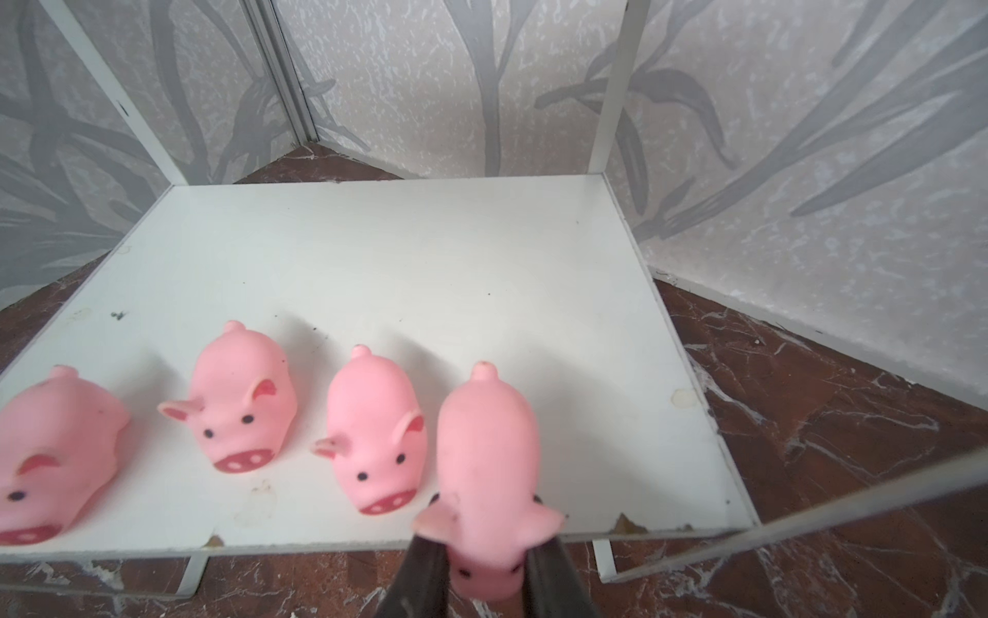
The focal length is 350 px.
[request] How should I move, left or right, to get my gripper in line with the small pink rubbery toy pig @ <238, 410>?
1. right
2. left
[reply] 2
[request] Does the TCP fall short of the small pink rubbery toy pig @ <238, 410> after 59 millimetres along its heading?
1. Yes
2. No
[reply] 2
[request] To aim at the small pink rubbery toy pig @ <238, 410>, must I shift up or down in what my camera sees?
1. down
2. up
[reply] 2
